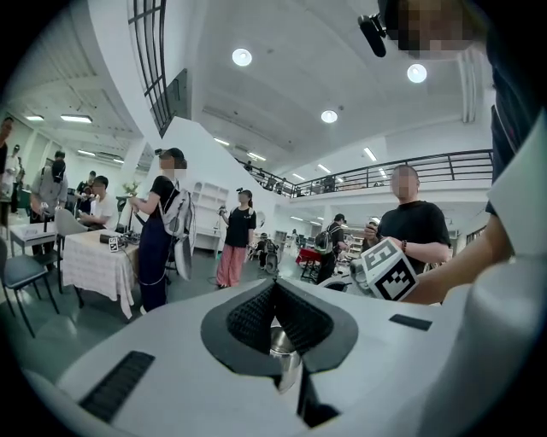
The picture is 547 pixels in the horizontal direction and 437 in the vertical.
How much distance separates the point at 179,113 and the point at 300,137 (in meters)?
6.390

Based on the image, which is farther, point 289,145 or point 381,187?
point 289,145

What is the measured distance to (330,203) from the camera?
557.6 centimetres

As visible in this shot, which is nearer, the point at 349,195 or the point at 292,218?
the point at 349,195

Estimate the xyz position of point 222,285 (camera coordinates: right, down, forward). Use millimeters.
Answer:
(-961, 1252, 2130)

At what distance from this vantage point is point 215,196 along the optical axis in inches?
151.49

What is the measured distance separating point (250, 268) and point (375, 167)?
6.265 metres

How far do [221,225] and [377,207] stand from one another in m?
5.803

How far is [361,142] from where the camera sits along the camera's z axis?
533.0 cm

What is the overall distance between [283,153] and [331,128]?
11.727 feet

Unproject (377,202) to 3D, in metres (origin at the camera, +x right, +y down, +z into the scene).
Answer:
(3.755, -0.557, 4.001)

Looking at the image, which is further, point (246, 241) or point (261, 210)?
point (261, 210)

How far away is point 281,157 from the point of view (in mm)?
8584

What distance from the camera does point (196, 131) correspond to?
3.449 metres

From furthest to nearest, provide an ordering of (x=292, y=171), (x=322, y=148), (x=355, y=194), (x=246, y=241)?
(x=292, y=171) → (x=322, y=148) → (x=355, y=194) → (x=246, y=241)

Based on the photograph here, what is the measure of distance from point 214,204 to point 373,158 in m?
8.461

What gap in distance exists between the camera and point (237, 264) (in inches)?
85.28

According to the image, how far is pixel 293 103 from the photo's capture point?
460.5 cm

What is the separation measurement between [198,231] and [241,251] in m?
2.038

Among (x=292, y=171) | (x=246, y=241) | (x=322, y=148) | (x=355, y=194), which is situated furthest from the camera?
(x=292, y=171)

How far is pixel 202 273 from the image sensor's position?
245.8 cm

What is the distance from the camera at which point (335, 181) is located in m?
6.208

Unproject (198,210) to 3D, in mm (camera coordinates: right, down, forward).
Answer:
(-2288, -225, 3558)
